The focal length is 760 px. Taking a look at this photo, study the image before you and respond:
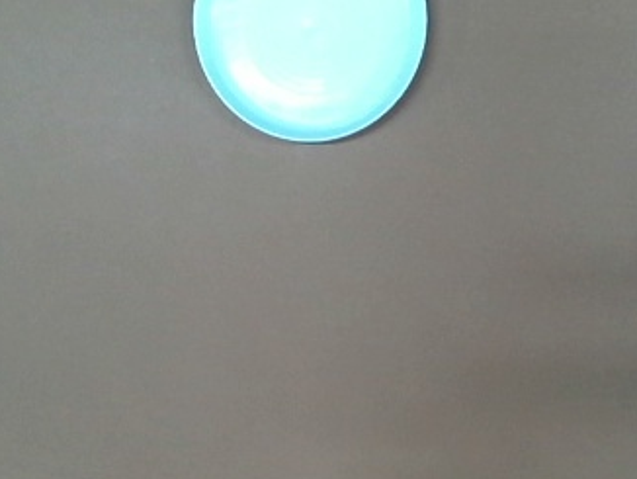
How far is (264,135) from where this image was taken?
0.641 metres

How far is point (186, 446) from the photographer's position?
67.8 centimetres

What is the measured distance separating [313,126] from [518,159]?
0.170 m

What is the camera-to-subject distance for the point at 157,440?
0.681 m

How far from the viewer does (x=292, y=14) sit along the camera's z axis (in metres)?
0.620

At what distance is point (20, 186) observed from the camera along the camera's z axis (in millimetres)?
671

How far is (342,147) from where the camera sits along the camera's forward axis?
63.4cm

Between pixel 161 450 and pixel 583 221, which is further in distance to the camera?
pixel 161 450

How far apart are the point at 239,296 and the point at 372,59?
227 mm

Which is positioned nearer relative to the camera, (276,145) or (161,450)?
(276,145)

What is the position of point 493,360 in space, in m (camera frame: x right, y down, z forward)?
(0.150, 0.104, 0.637)

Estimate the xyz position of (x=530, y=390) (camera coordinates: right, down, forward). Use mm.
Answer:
(183, 130, 636)

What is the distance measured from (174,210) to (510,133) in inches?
11.35

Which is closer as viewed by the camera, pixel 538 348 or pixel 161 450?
pixel 538 348

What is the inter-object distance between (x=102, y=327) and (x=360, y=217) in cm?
24.7

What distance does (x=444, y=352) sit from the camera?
25.25 inches

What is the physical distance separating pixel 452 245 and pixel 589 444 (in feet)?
0.697

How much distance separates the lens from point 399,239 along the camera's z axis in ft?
2.086

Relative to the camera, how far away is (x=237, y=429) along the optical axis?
671mm

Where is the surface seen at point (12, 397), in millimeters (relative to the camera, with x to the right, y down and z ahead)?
(-275, 143, 693)

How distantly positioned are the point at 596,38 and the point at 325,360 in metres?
0.347
